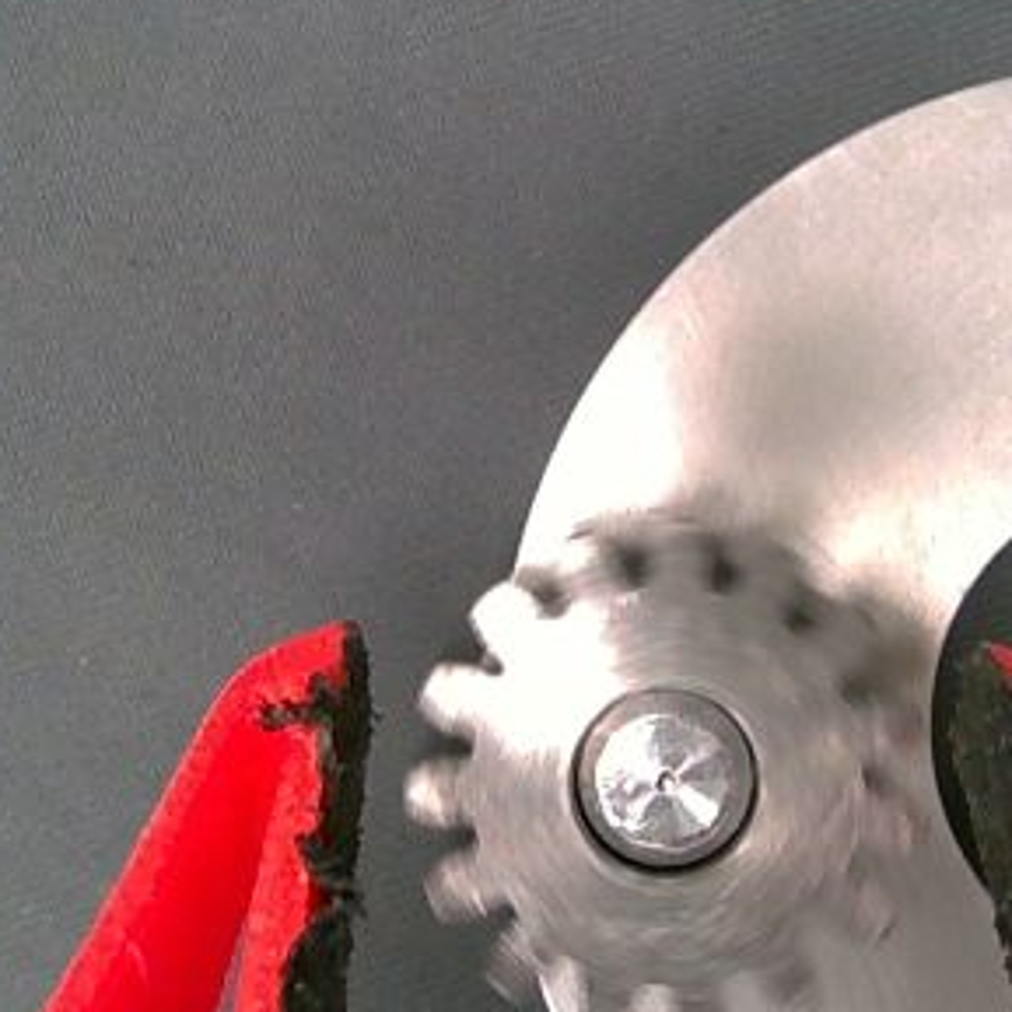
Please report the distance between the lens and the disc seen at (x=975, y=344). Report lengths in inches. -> 5.4 in.
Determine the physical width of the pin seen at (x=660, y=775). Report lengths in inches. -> 0.6 in.
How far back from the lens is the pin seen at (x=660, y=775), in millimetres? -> 108 mm.
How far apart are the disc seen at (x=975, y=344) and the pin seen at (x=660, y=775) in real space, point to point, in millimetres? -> 57 mm.
